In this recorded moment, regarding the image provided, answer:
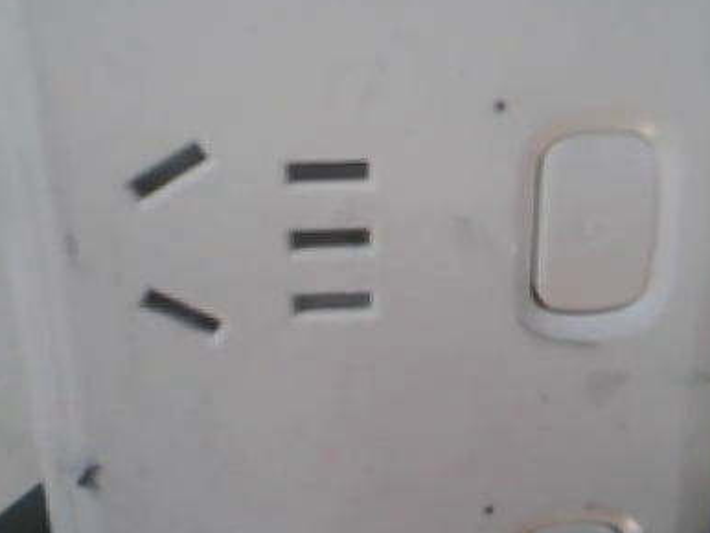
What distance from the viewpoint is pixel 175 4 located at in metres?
0.06

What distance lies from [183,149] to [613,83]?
1.28 inches

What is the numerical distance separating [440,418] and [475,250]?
1.5cm

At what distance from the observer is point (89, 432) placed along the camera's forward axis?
2.96 inches

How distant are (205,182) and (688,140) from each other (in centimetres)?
3.8

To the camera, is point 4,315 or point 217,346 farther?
point 4,315

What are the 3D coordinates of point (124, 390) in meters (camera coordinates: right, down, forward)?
(-0.019, 0.010, 0.074)

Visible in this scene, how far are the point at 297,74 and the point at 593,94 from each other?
0.073ft

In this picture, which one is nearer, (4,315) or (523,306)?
(523,306)

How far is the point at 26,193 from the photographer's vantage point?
70 millimetres

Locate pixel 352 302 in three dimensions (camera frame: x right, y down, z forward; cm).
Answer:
(0.0, 0.3, 7.2)

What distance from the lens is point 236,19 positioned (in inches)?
2.55

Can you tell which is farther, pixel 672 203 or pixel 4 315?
pixel 4 315

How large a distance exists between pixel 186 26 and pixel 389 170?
18 millimetres

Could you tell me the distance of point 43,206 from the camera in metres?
0.07

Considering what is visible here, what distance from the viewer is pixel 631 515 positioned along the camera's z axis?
0.263ft

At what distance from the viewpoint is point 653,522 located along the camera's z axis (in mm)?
82

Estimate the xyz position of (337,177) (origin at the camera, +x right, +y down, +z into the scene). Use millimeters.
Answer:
(-1, -7, 69)

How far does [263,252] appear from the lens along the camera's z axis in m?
0.07

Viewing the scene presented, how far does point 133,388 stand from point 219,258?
0.01 meters

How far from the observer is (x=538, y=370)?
0.245 ft
